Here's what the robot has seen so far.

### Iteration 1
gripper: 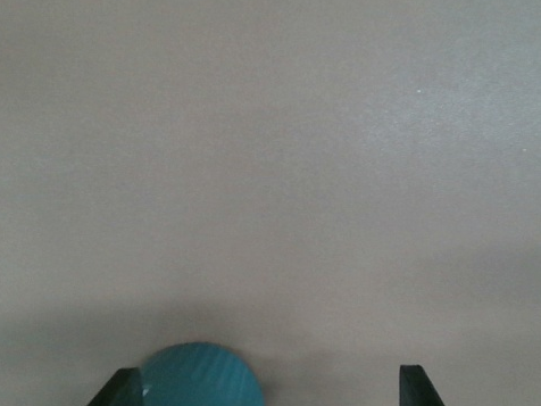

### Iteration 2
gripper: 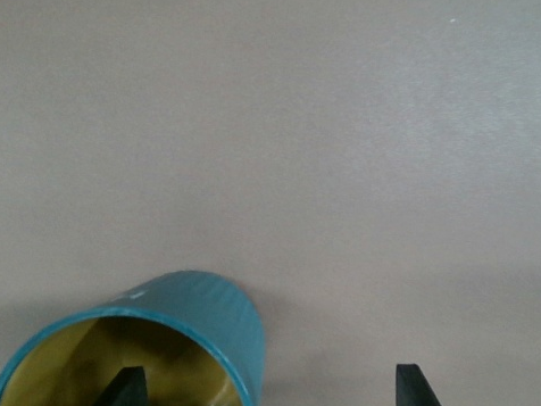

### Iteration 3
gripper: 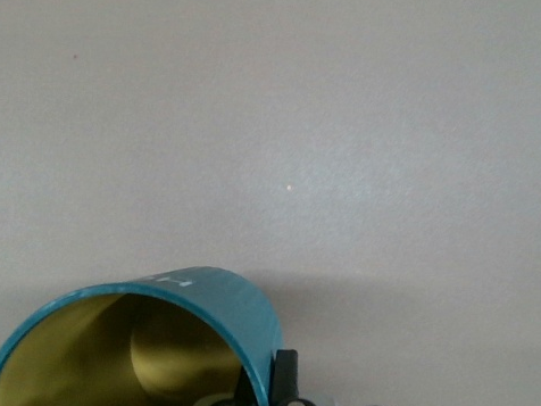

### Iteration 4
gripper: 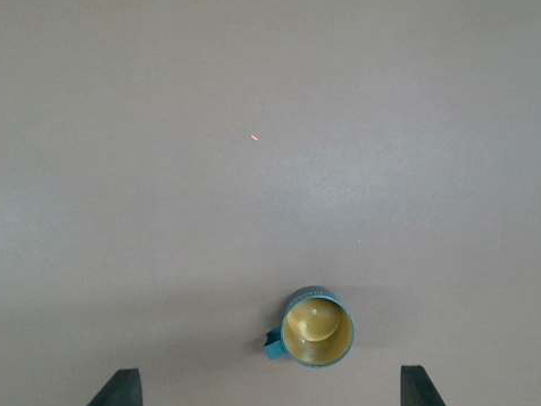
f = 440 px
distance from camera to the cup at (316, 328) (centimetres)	56.2
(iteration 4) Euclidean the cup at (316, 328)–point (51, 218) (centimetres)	37.6
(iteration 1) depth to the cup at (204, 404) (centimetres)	19.0
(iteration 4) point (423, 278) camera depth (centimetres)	56.5
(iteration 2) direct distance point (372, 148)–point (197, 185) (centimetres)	9.2
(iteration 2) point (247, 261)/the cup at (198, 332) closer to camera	cup at (198, 332)
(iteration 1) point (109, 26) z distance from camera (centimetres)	25.2
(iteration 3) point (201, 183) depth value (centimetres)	24.1
